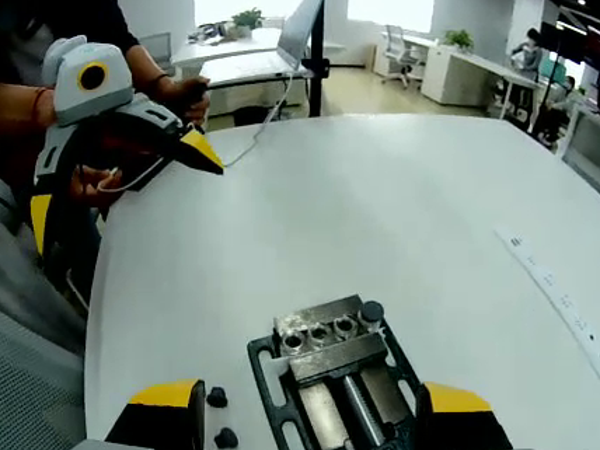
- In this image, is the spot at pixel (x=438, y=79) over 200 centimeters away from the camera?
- Yep.
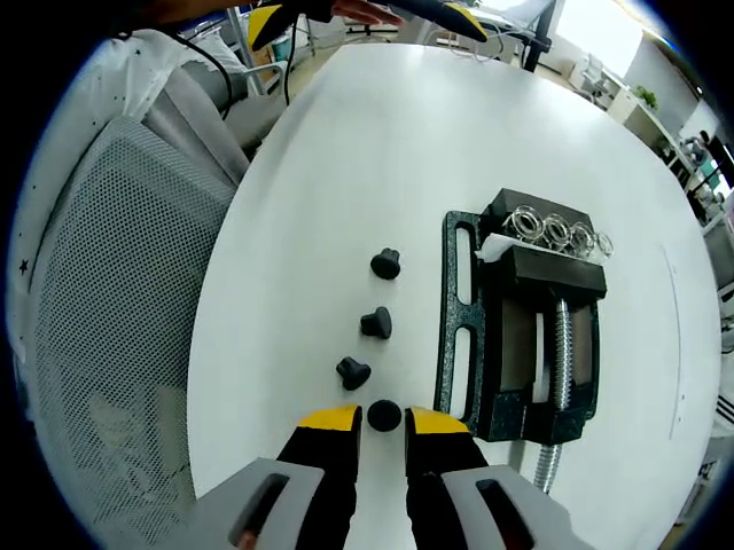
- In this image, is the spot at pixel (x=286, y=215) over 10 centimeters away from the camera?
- Yep.
